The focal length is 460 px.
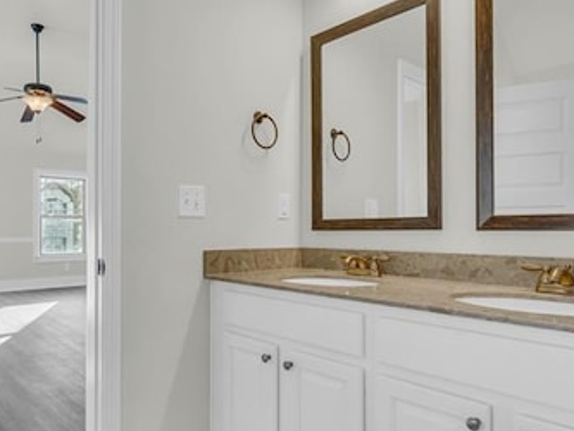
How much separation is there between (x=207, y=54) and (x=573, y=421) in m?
1.65

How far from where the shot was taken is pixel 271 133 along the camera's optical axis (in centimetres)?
213

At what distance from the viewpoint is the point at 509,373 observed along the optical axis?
108 centimetres

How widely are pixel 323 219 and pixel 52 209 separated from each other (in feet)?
22.0

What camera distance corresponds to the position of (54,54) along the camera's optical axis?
494 cm

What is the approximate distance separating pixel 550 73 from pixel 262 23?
45.3 inches

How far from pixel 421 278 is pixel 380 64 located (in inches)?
35.3

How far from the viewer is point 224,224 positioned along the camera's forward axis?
193 centimetres

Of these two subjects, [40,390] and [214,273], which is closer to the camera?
[214,273]

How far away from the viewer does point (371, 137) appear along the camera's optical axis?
2.04 metres

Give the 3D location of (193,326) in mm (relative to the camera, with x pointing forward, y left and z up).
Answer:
(1805, 377, -442)

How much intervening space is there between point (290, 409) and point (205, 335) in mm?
494

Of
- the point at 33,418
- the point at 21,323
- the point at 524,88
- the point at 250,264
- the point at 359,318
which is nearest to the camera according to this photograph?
the point at 359,318

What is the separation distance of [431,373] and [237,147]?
1184 mm

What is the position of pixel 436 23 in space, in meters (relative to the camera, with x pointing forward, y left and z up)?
(1.81, -0.54, 0.71)

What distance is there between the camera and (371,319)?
1.33 meters

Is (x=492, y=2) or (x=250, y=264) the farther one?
(x=250, y=264)

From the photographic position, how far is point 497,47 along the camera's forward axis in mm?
1683

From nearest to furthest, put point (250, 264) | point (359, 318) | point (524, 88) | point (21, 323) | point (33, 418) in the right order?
point (359, 318) → point (524, 88) → point (250, 264) → point (33, 418) → point (21, 323)

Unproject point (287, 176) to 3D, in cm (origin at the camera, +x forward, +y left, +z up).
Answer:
(219, 1, 18)

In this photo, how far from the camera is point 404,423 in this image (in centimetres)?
125

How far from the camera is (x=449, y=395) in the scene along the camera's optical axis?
117cm

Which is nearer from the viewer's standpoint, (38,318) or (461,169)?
(461,169)
